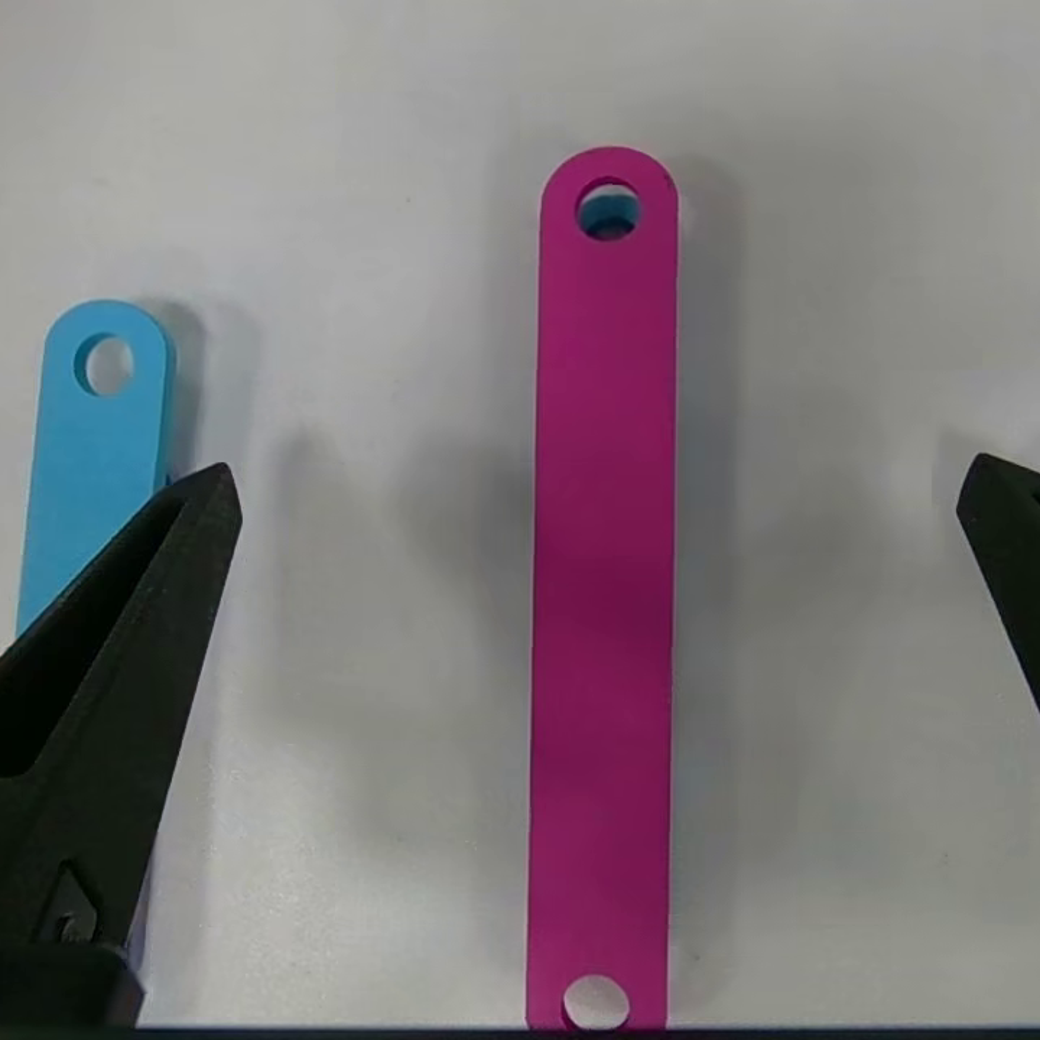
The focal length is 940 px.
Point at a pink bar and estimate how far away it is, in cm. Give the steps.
Location: (603, 579)
Edges: (597, 979), (609, 147)
Apparent size = sqrt((609 - 597)**2 + (979 - 147)**2) = 832 px
Real size ~ 11.7 cm
Distance = focal length * real size / apparent size = 940 * 11.7 / 832 = 13.2 cm
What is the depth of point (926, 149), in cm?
14.0
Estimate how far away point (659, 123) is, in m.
0.14
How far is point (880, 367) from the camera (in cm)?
13.9
